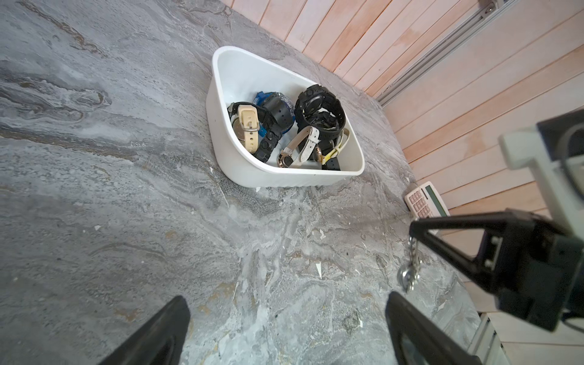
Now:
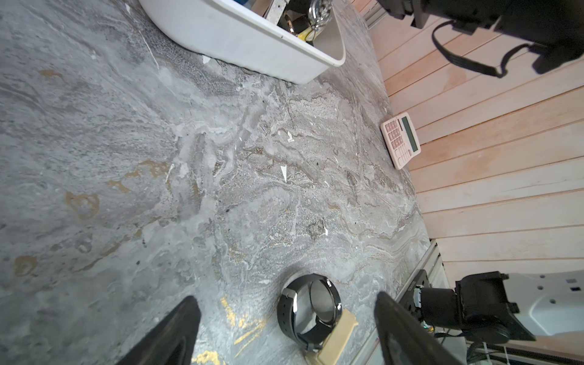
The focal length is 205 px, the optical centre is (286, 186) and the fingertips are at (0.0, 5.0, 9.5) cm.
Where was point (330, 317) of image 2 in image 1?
out of view
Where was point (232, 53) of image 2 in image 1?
[276, 184]
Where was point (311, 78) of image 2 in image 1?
[336, 181]
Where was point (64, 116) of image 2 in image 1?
[176, 262]
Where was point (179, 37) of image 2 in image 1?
[242, 184]
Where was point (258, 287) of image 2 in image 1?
out of view
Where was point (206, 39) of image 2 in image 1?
[259, 182]
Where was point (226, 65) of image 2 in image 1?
[272, 188]
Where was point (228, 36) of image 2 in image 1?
[274, 179]
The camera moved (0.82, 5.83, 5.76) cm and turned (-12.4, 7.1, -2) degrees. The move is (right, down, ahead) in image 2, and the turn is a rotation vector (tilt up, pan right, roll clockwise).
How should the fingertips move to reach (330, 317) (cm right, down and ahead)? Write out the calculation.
In image 1: out of view, so can't triangulate
Depth ~ 19.2 cm
Right of the camera ~ 4.1 cm
Down from the camera ~ 11.5 cm
From the fingertips = (right, down, depth) - fingertips = (4.1, 11.5, 19.2) - (0.0, 5.0, 9.5) = (4.1, 6.5, 9.7) cm
Would the fingertips close on that exact spot? no
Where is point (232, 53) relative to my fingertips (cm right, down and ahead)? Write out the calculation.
In image 1: (276, 184)
Lens distortion: small, but non-square pixels can throw off triangulation
Depth ~ 19.4 cm
Right of the camera ~ -5.2 cm
Down from the camera ~ -11.8 cm
From the fingertips = (right, down, depth) - fingertips = (-5.2, -11.8, 19.4) - (0.0, 5.0, 9.5) = (-5.2, -16.8, 9.9) cm
Would the fingertips close on that exact spot? no
